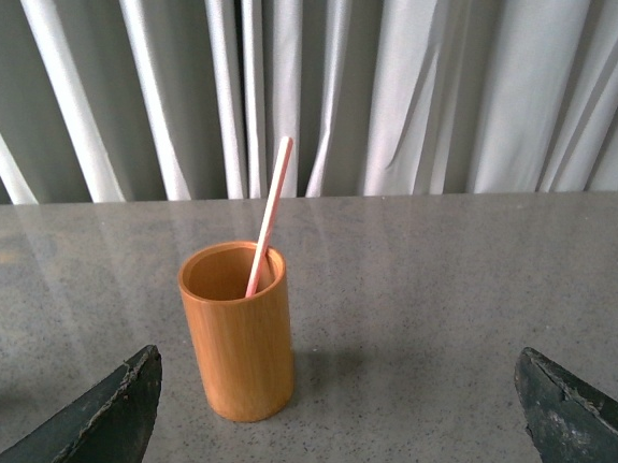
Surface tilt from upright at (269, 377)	0 degrees
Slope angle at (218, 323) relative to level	90 degrees
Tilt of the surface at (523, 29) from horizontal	88 degrees
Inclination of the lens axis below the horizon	30 degrees
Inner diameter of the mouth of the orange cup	7.8 centimeters
